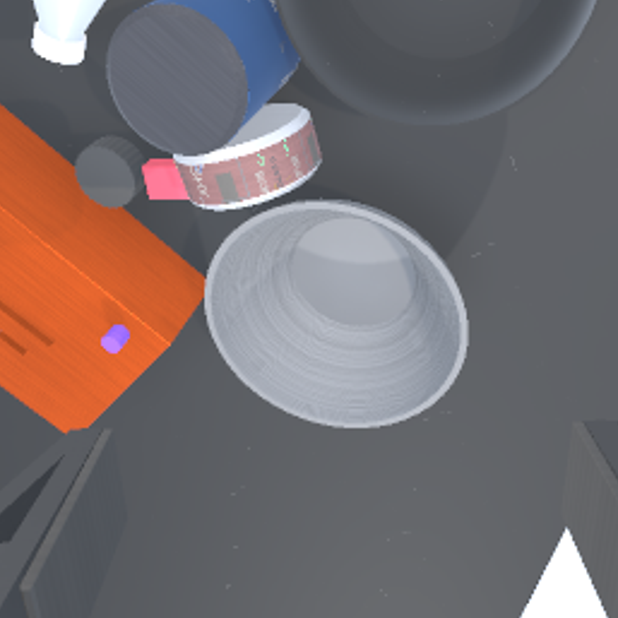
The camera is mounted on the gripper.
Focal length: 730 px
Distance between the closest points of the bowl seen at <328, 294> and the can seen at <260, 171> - 0.3 in
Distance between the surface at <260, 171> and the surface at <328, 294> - 5.7 in
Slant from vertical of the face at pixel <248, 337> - 26°
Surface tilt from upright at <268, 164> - 53°
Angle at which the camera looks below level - 53°
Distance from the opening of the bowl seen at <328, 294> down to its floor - 2.6 in
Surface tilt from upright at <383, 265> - 90°
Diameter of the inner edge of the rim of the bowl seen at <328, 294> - 6.4 in
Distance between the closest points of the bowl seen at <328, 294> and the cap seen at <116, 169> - 3.4 in
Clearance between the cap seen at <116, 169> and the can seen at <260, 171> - 2.2 in
